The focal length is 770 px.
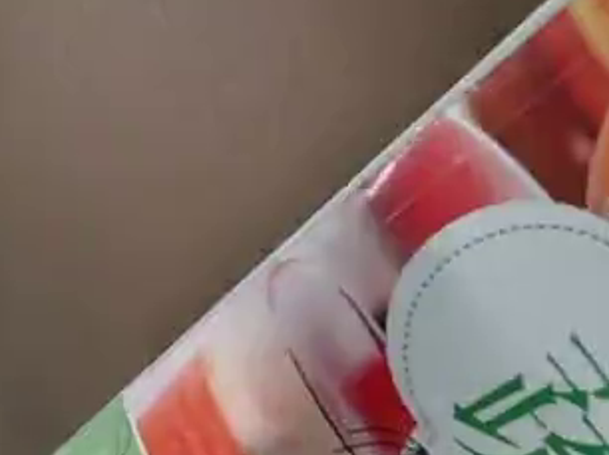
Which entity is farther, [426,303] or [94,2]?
[94,2]

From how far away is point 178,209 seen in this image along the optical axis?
0.758ft

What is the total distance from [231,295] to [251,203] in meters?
0.053

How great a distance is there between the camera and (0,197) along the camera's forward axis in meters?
0.277

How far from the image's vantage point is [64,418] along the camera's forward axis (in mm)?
265

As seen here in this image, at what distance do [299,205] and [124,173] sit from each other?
6.7cm

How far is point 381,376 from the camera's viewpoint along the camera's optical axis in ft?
0.474

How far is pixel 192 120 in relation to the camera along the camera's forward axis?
0.226m

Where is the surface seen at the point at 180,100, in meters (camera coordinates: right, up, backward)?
(-0.037, 0.037, -0.228)

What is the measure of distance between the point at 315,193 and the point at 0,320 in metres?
0.146

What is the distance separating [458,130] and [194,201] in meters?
0.110

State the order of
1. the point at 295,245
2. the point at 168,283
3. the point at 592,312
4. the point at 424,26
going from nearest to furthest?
1. the point at 592,312
2. the point at 295,245
3. the point at 424,26
4. the point at 168,283

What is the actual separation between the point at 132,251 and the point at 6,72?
0.086m

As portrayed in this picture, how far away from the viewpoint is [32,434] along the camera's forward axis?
276 millimetres

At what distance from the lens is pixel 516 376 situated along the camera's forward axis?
5.12 inches

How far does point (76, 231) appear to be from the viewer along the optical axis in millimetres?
256

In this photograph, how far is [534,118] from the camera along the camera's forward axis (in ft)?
0.419

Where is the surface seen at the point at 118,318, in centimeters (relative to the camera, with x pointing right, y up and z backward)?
(-6.0, -3.0, -24.8)

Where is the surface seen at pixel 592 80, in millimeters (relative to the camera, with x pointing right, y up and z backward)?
(45, 23, -122)

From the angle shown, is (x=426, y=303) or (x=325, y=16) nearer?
(x=426, y=303)

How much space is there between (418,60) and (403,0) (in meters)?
0.015

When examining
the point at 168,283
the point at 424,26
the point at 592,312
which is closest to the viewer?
the point at 592,312

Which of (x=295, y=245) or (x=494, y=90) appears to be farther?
(x=295, y=245)
